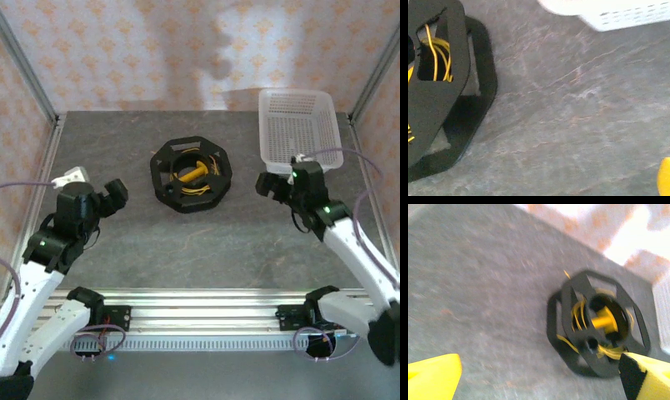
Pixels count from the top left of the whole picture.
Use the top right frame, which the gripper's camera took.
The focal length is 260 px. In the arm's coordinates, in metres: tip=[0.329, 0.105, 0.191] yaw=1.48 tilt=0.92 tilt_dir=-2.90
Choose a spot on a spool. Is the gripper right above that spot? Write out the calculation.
Spool: pixel (443, 102)
Where the gripper would land: (603, 175)
Gap right in the image ≈ -0.146 m
Gap up in the image ≈ 0.071 m
Image right, in the arm's axes = (cos(yaw), sin(yaw)) = (cos(1.48), sin(1.48)) = (0.091, 0.996)
Image up, in the arm's axes = (-sin(yaw), cos(yaw)) = (-0.996, 0.091)
Move = gap right × image right + gap up × image up = -0.146 × (0.091, 0.996) + 0.071 × (-0.996, 0.091) = (-0.084, -0.139) m
Target = tip + move = (0.329, 0.105) + (-0.084, -0.139) = (0.245, -0.034) m
Length of the move = √((-0.084)² + (-0.139)²) = 0.162 m
Lined up (within 0.02 m)? 0.162 ≥ 0.02, so no
